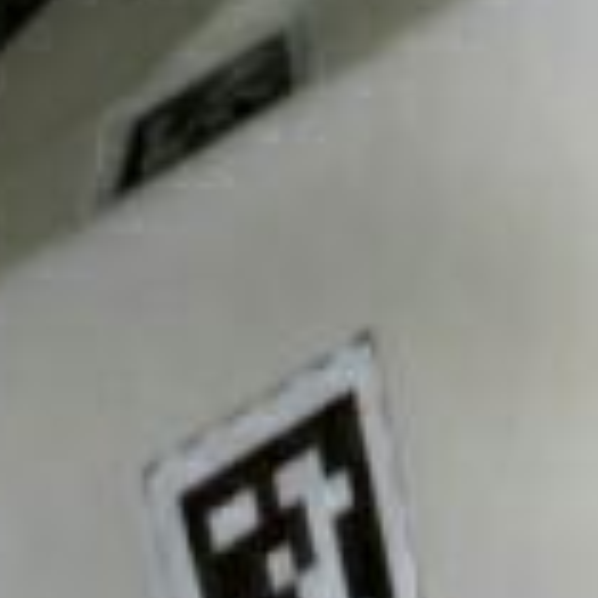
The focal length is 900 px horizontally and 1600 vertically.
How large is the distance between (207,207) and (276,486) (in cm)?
1.9

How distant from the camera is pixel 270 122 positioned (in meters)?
0.09

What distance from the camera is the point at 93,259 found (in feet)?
0.30

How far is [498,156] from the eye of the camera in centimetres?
9.2

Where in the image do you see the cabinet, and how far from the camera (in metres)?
[418, 224], 0.093 metres

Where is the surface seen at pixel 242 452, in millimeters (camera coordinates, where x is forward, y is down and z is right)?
(98, 9, -6)

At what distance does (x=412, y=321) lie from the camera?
0.313 ft

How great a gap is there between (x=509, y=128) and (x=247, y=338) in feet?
0.10

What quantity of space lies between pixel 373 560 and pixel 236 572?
15 millimetres

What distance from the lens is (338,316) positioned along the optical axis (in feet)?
0.31

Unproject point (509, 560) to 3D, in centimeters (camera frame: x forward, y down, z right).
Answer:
(10.2, 1.7, 2.4)

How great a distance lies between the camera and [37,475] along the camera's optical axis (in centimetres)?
9.7

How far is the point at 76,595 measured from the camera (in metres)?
0.10

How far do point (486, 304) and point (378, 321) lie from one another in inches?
0.46

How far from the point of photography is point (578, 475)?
3.95 inches
